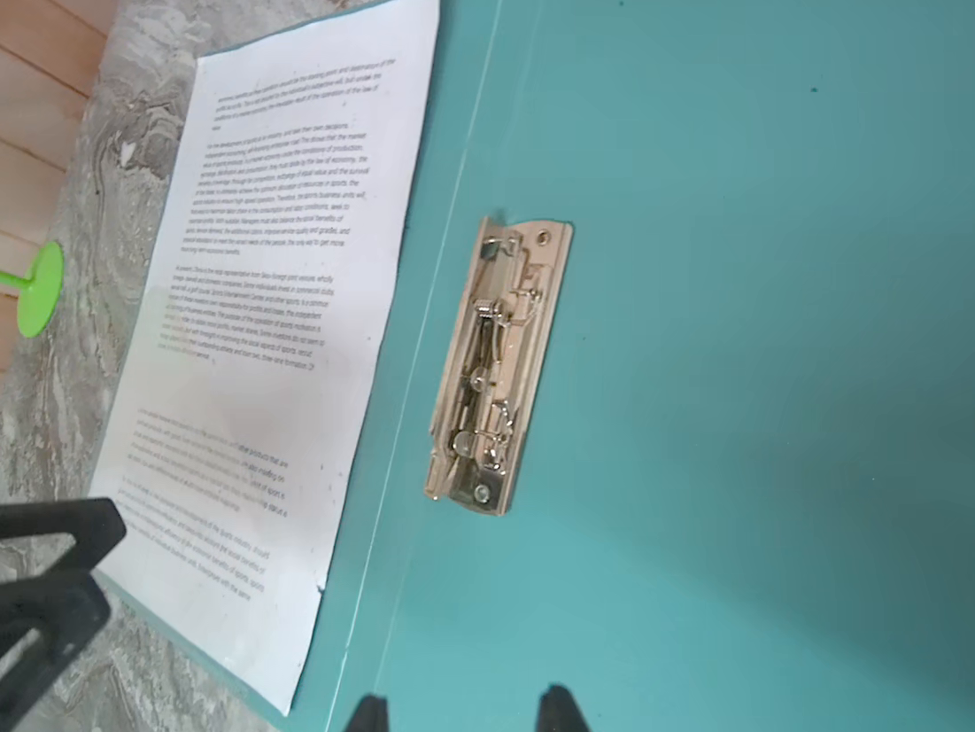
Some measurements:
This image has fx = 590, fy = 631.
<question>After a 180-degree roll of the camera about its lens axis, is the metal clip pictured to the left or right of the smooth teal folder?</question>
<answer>right</answer>
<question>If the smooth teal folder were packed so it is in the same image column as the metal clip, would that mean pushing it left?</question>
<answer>yes</answer>
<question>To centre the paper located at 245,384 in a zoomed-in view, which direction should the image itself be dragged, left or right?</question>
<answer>right</answer>
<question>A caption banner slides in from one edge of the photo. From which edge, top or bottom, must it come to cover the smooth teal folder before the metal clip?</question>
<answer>bottom</answer>
